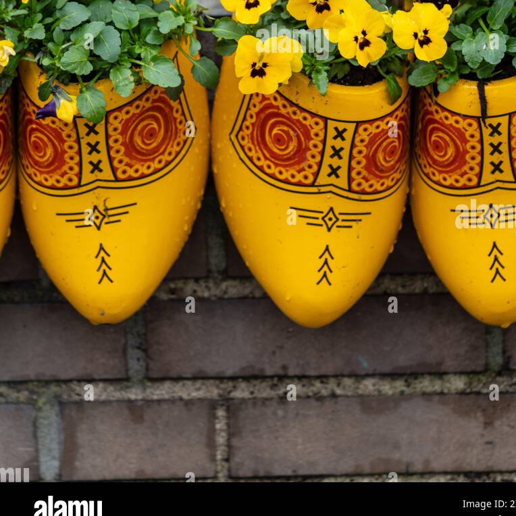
how long is the brick located at [313, 348]
I need it in cm.
Answer:
20.9
What's the distance from my viewpoint to the brick located at [313, 348] (cm)?
Answer:
102.9
